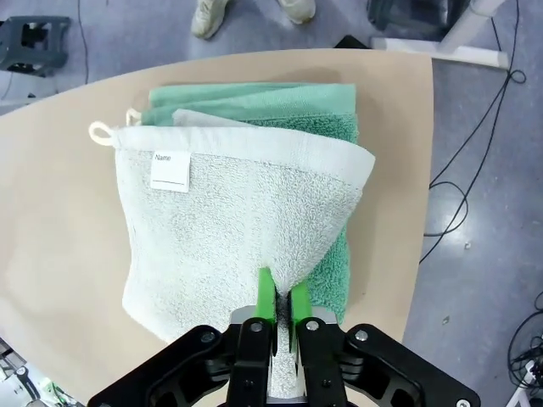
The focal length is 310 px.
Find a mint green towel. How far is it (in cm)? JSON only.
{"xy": [311, 108], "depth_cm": 18.4}
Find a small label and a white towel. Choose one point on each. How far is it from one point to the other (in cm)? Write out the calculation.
Small label: at (170, 165), depth ≈ 18.1 cm
White towel: at (272, 197), depth ≈ 15.3 cm
Difference in the image plane ≈ 6.6 cm
Depth difference = 18.1 - 15.3 = 2.8 cm
Total distance = sqrt(difference in the image plane^2 + depth difference^2) = sqrt(6.6^2 + 2.8^2) = 7.2 cm
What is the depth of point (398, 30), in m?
0.897
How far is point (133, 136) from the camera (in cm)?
19.2
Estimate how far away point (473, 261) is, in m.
1.006
